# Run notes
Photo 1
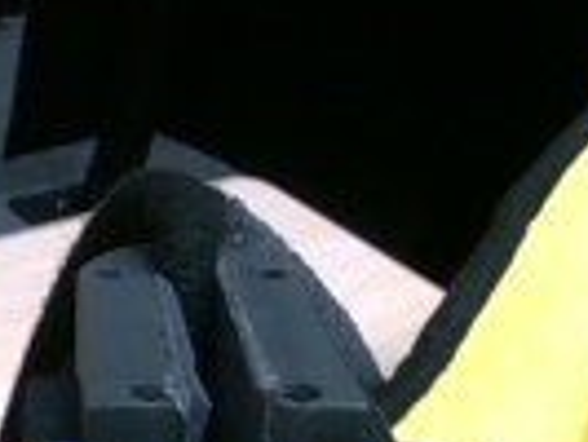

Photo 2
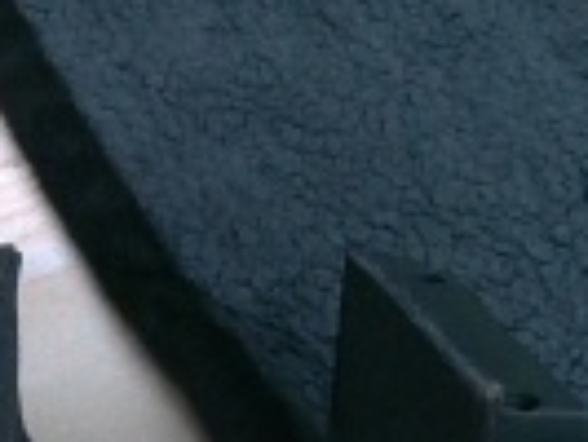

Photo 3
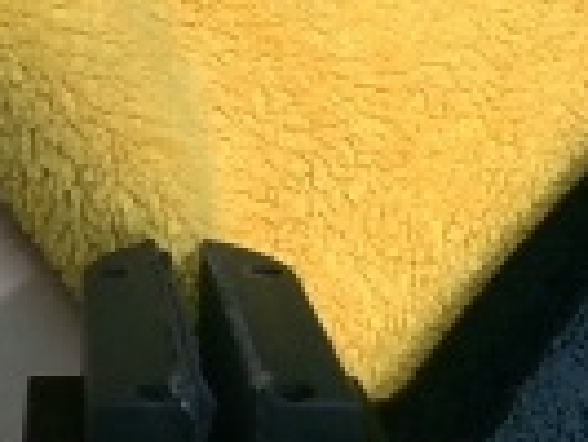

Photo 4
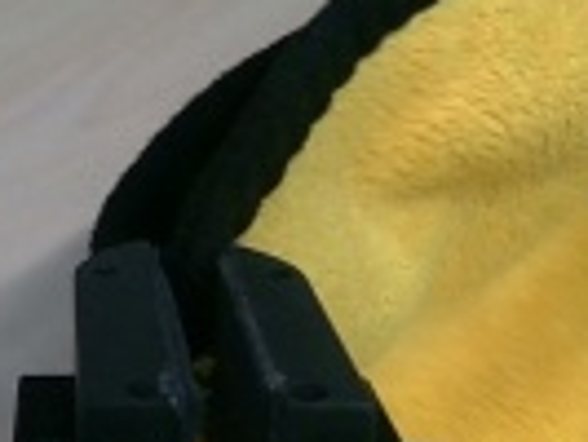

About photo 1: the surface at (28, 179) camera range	2157 mm.
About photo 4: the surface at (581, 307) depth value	251 mm.
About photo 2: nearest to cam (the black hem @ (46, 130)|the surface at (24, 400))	The surface at (24, 400).
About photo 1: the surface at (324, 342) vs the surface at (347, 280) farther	The surface at (347, 280).
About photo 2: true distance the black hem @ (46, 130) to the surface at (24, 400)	40 mm.
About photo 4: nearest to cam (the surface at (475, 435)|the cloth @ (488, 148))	The cloth @ (488, 148).
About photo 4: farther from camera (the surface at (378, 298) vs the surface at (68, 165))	The surface at (68, 165).
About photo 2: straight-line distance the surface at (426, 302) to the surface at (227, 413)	39 mm.
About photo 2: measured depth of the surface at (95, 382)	116 mm.
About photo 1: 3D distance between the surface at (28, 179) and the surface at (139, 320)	2152 mm.
